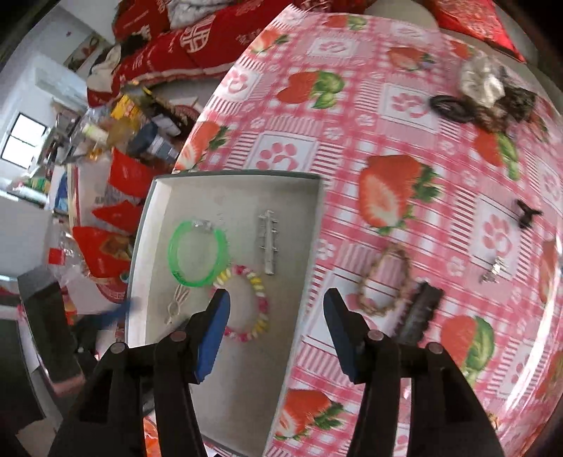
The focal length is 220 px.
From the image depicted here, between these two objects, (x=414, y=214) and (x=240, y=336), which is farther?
(x=240, y=336)

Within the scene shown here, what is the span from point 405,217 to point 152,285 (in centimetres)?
30.2

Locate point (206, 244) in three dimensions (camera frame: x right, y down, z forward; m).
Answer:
(-0.075, 0.004, 0.226)

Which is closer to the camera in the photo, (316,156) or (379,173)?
(379,173)

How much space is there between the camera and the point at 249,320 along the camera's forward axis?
0.194 m

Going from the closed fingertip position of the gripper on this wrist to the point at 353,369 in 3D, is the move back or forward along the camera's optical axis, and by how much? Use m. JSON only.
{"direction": "back", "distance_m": 0.062}

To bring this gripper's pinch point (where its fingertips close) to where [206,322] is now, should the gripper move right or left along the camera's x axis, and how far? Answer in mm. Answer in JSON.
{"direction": "left", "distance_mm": 31}

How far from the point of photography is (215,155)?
0.844 feet

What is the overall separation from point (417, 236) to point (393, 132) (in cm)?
11.3

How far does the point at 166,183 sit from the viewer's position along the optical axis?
0.247 m

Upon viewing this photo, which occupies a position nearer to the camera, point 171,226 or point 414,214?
point 414,214

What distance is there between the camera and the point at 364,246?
179mm

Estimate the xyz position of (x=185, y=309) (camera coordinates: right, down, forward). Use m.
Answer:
(-0.103, 0.079, 0.222)

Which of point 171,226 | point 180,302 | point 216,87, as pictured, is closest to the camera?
point 180,302

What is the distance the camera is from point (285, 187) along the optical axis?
0.649 ft

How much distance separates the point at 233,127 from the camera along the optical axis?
0.848 feet

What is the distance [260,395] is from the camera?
0.177 meters

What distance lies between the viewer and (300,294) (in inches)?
7.25

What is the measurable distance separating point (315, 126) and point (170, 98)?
61.96 inches

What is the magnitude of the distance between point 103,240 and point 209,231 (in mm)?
399

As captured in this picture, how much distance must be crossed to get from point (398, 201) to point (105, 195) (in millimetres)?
713

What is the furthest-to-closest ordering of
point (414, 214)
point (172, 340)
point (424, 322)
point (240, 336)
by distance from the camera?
point (240, 336)
point (414, 214)
point (424, 322)
point (172, 340)

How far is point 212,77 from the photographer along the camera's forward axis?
1.022 meters

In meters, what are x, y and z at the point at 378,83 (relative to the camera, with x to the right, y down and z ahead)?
(0.131, -0.201, 0.200)

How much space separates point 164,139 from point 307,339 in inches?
22.26

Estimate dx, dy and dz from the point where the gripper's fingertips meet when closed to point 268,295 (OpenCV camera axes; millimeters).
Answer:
(-8, 14, 64)

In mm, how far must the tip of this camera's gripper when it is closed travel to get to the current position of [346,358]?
61
